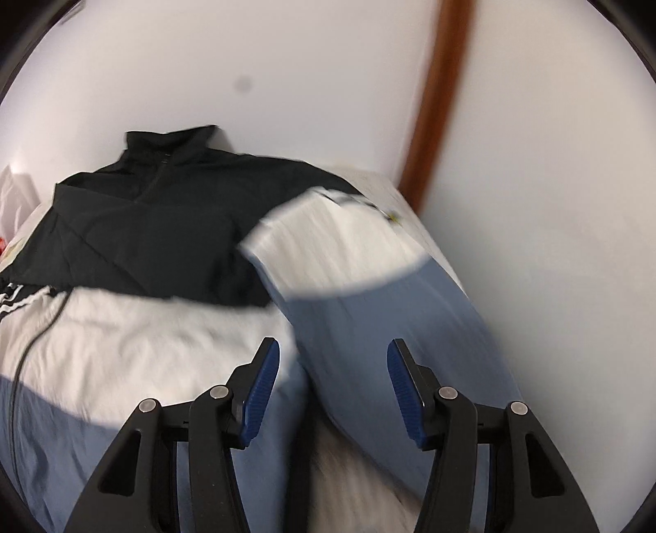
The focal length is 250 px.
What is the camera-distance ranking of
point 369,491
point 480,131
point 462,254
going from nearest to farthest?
point 369,491 < point 480,131 < point 462,254

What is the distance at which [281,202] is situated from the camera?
33.4cm

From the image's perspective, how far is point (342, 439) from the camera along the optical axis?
159 millimetres

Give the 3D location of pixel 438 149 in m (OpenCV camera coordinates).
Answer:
(0.227, -0.272, 0.438)

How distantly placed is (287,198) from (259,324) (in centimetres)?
20.6

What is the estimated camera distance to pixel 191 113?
1.151 feet

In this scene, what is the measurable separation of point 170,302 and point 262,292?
3.65 inches

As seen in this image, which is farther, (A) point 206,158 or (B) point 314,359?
(A) point 206,158

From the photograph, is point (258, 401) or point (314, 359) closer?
point (258, 401)

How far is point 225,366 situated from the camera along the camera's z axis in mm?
170

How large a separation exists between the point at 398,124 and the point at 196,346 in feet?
1.686

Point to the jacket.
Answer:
[143,230]

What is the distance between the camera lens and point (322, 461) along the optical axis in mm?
149

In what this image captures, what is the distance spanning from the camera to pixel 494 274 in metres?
0.343

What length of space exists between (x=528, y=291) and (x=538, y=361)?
100 millimetres

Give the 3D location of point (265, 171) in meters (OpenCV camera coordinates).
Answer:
(-0.107, -0.184, 0.390)

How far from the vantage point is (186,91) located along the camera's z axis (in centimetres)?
32.0

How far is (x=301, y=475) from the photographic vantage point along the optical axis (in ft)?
0.460
